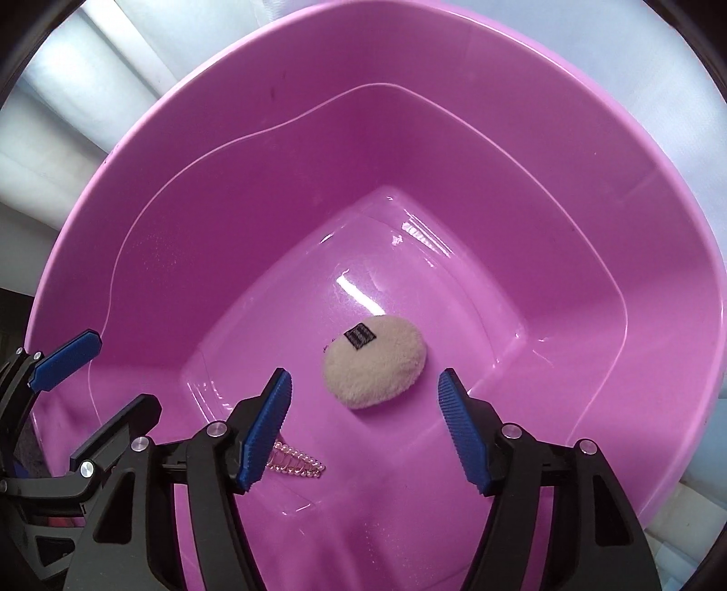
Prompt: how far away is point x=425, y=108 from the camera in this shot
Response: around 13.3 cm

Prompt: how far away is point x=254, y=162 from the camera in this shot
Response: around 14.3 cm

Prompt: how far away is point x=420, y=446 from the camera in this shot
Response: around 21.1 cm

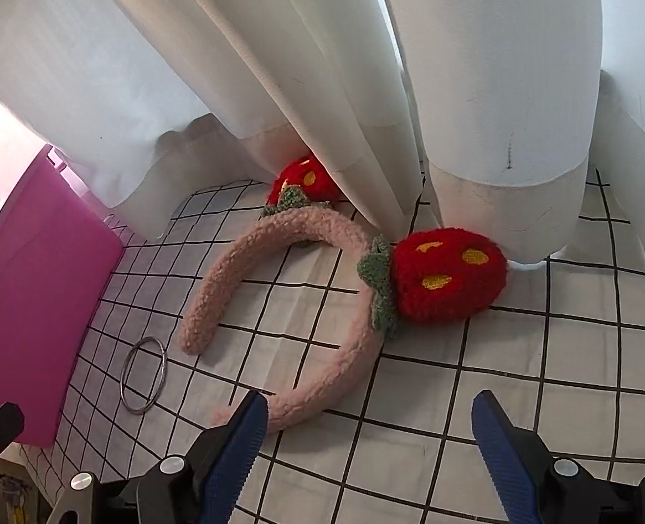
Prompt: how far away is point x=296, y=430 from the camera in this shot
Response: around 18.3 cm

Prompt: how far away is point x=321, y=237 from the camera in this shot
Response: around 24.0 cm

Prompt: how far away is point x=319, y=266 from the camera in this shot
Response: around 24.4 cm

